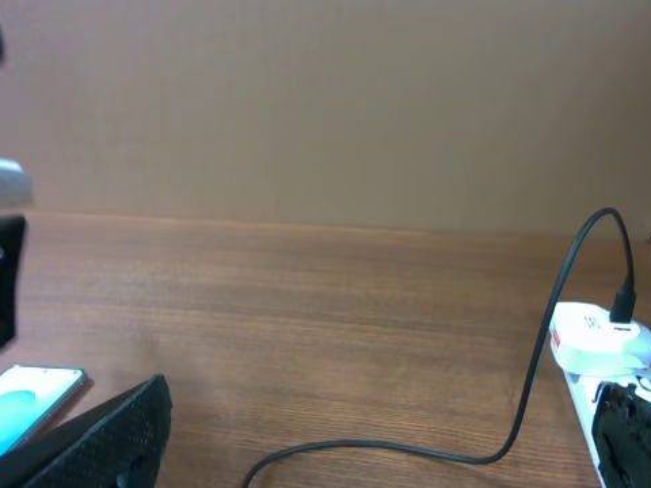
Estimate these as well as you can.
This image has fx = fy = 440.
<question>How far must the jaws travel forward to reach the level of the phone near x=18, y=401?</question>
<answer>17.2cm</answer>
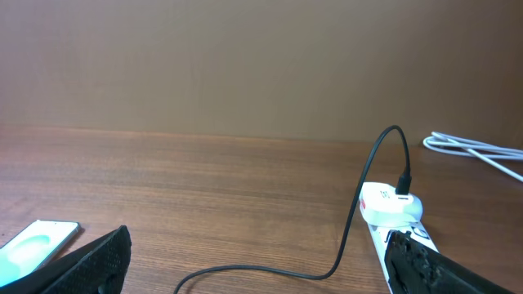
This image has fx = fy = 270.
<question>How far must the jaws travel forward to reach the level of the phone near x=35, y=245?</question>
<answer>17.0cm</answer>
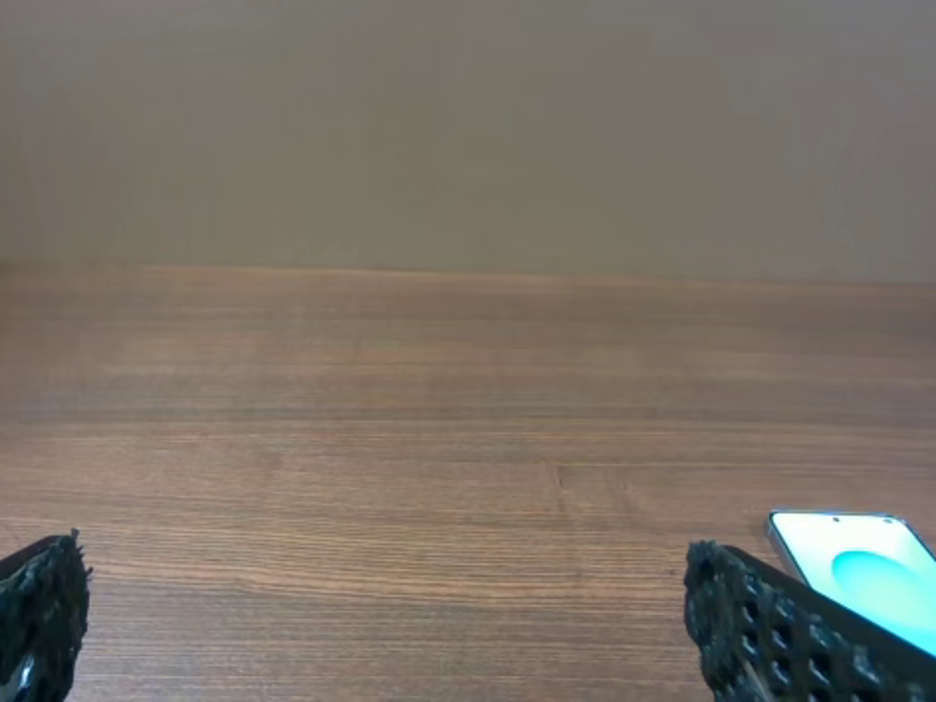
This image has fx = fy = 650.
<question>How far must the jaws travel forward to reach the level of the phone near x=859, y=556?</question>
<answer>16.6cm</answer>
